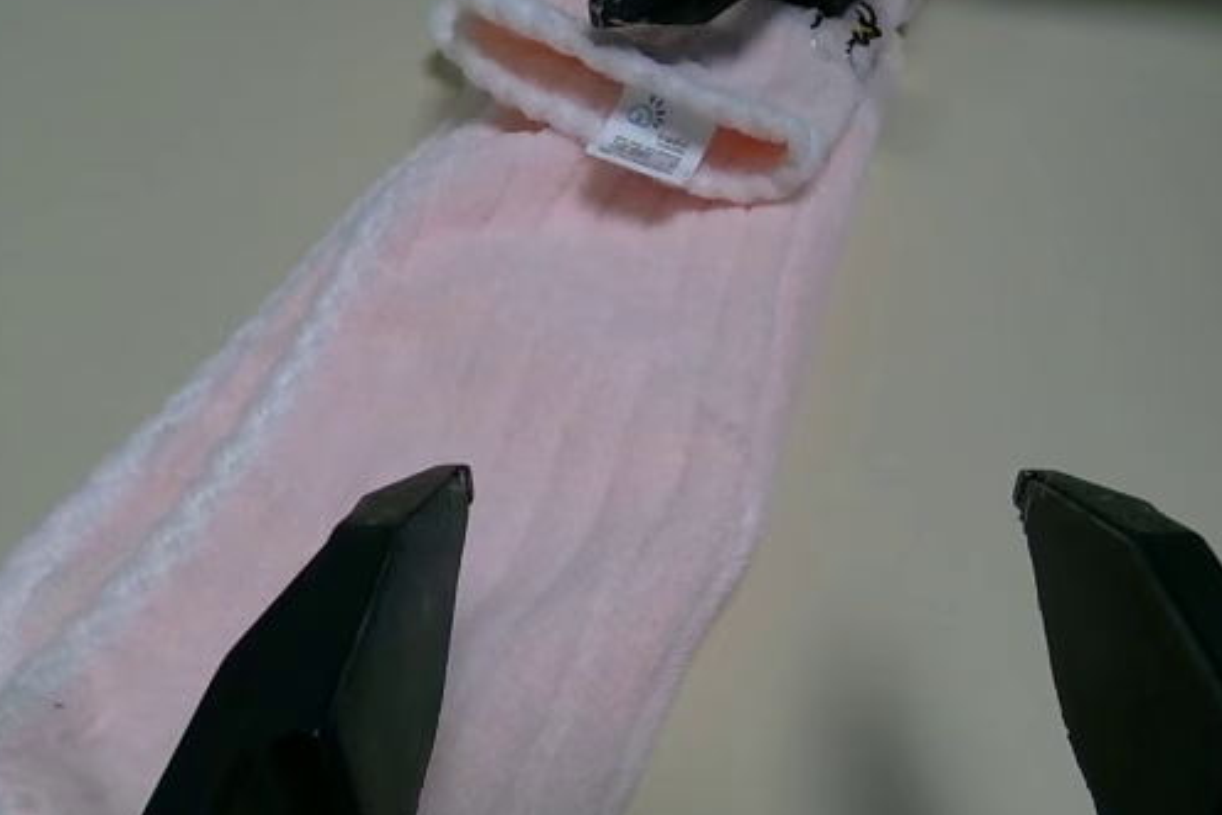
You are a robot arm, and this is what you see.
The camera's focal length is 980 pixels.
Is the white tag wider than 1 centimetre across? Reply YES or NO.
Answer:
YES
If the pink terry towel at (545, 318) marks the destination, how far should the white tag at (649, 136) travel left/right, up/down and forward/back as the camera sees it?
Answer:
2.3 centimetres left; 4.8 centimetres down; 2.2 centimetres back
